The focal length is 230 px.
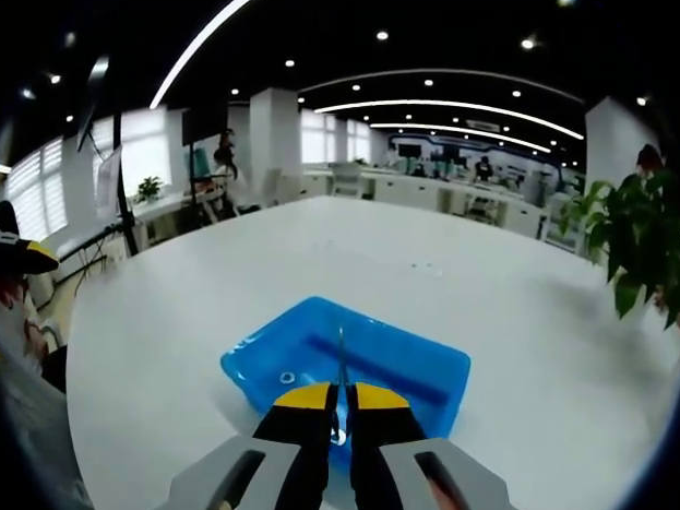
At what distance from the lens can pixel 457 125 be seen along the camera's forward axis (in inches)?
167.00

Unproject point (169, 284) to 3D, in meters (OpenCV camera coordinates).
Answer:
(-0.323, 0.049, 0.350)

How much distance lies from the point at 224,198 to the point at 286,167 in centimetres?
231.0

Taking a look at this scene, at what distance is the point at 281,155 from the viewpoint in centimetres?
394.8

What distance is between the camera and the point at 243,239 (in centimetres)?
56.4

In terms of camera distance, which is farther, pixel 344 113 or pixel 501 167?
pixel 344 113

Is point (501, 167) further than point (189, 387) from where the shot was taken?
Yes

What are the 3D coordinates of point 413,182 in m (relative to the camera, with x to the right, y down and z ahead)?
(0.819, -0.823, 2.434)

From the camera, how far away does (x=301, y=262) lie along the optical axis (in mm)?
433

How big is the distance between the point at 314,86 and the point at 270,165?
179.8 cm

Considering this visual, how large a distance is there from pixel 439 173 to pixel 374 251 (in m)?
4.982

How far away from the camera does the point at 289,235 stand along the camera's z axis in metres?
0.585

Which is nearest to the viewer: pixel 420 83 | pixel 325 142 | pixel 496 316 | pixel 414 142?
pixel 496 316

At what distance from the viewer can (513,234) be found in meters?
0.684

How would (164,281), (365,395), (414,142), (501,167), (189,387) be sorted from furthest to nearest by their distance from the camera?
(414,142) > (501,167) > (164,281) > (189,387) > (365,395)

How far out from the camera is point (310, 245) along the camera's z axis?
0.517m

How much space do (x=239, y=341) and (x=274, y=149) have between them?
4218mm

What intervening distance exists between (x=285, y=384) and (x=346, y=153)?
586.3 cm

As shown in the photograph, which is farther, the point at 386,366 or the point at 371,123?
the point at 371,123

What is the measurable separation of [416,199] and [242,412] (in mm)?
2604

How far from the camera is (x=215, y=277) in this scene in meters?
0.376

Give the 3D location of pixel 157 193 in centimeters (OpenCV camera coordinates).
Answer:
(-243.8, -88.4, 232.1)

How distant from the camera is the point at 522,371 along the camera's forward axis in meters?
0.175
